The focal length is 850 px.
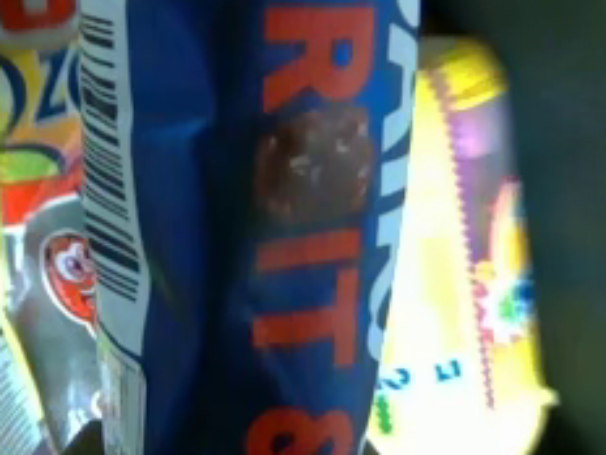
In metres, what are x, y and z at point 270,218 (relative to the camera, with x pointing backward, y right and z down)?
(-0.064, -0.003, -0.001)

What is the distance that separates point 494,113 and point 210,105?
0.384 ft

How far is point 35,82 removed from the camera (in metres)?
0.156

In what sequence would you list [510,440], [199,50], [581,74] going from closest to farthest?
[199,50] < [581,74] < [510,440]

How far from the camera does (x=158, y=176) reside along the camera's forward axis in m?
0.064

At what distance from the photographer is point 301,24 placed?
61 millimetres

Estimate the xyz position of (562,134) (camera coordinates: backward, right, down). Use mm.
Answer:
(-169, 50, -18)

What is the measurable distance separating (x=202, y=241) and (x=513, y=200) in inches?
4.87

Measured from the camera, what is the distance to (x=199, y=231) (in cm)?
6.4

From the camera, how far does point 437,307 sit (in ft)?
0.542

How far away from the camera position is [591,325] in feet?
0.591

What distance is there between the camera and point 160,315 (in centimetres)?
6.6

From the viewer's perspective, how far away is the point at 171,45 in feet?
0.202

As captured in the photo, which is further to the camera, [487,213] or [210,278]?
[487,213]

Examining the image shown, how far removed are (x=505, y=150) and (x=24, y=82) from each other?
0.312 feet

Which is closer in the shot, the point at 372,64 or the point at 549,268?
the point at 372,64

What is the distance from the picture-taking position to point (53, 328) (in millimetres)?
163

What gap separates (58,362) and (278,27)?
0.391ft

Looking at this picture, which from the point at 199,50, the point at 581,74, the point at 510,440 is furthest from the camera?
the point at 510,440

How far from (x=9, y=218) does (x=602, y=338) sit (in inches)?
4.72

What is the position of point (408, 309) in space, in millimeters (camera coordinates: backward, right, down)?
(-164, 19, 15)

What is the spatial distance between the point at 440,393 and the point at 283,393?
0.110 m

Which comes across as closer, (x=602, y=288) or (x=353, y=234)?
(x=353, y=234)
